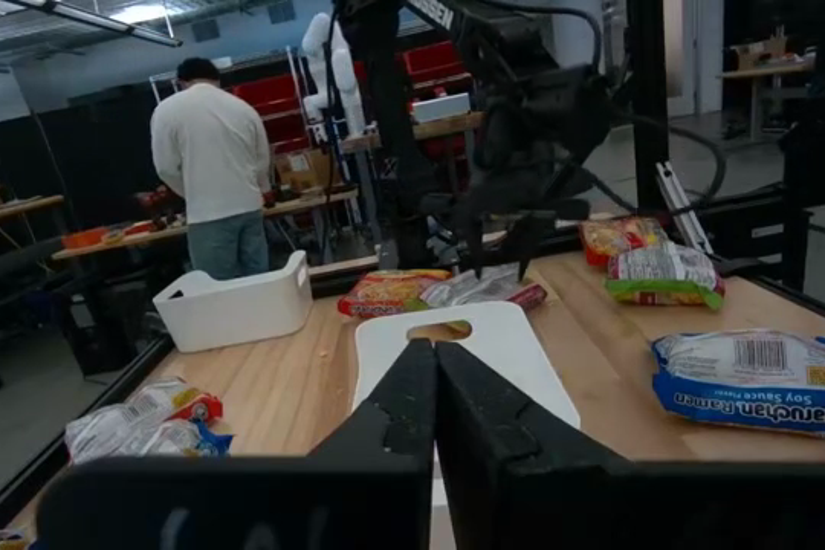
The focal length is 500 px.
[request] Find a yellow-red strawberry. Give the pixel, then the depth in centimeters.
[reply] not visible
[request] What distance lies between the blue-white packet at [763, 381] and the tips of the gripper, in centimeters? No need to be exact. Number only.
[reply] 33
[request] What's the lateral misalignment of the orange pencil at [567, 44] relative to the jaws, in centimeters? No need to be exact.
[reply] no orange pencil in this image
